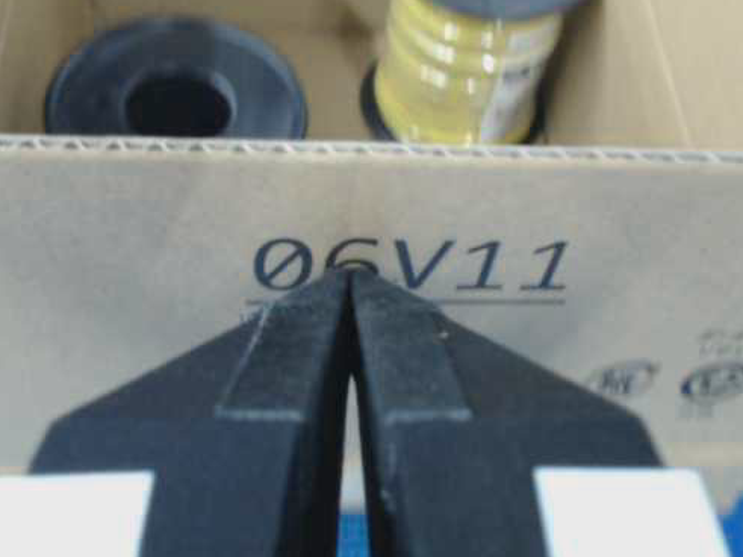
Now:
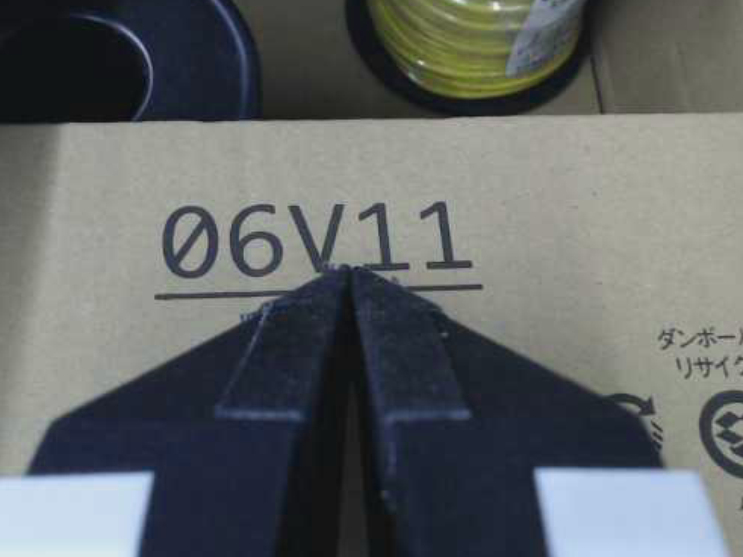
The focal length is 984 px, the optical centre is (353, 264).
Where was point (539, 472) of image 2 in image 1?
on the gripper
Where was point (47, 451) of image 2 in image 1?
on the gripper
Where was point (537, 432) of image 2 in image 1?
on the gripper
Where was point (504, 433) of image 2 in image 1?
on the gripper
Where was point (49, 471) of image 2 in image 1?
on the gripper
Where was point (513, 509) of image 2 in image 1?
on the gripper
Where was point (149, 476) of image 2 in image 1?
on the gripper
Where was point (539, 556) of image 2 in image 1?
on the gripper
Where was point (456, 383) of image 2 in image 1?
on the gripper
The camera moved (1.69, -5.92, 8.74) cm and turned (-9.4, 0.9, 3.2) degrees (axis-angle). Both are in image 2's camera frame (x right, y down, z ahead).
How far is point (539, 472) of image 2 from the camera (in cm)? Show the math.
In image 1: it moves with the camera, so can't triangulate
Depth ≈ 8.5 cm
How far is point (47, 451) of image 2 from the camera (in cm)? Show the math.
In image 1: it moves with the camera, so can't triangulate
Depth ≈ 8.9 cm
